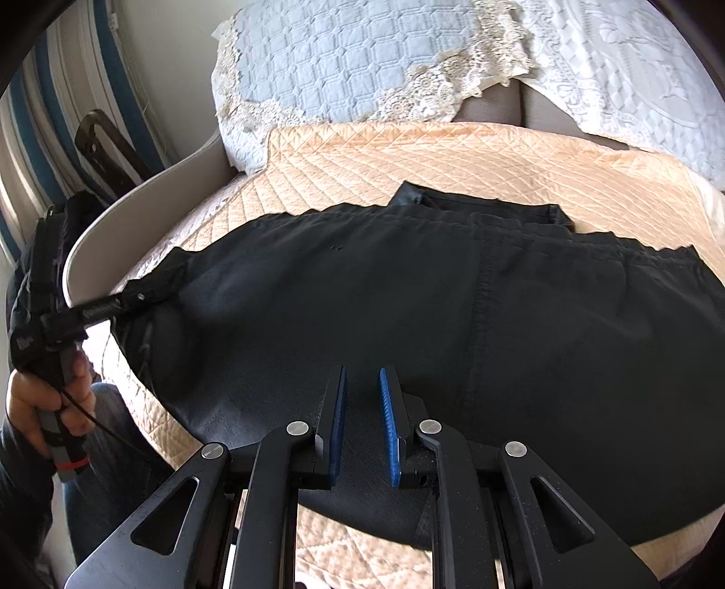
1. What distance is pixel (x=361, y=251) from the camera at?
About 8.5 inches.
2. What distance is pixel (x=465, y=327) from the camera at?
About 5.9 inches.
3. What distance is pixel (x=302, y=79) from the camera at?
About 17.4 inches.
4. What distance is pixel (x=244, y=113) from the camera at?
About 20.8 inches.
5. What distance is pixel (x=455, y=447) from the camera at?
About 2.6 inches.
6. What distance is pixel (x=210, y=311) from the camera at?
About 8.3 inches.
